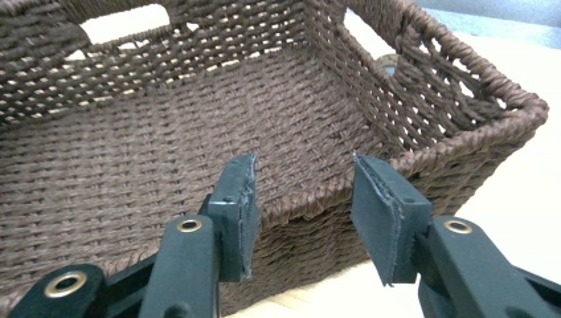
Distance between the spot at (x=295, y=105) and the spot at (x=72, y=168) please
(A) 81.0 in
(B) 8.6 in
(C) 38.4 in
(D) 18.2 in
(B) 8.6 in
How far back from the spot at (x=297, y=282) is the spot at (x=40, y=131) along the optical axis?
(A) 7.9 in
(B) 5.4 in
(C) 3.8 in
(C) 3.8 in
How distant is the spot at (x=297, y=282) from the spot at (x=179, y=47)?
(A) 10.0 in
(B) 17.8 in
(A) 10.0 in
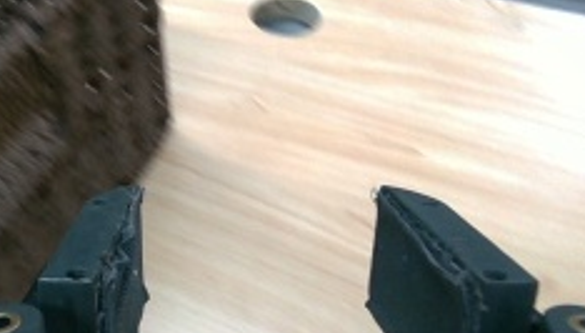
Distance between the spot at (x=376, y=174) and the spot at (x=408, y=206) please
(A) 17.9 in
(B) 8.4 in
(B) 8.4 in
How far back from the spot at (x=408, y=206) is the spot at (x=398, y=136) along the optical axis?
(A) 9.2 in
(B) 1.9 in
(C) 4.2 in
(A) 9.2 in
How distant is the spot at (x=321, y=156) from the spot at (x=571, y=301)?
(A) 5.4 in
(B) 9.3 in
(A) 5.4 in
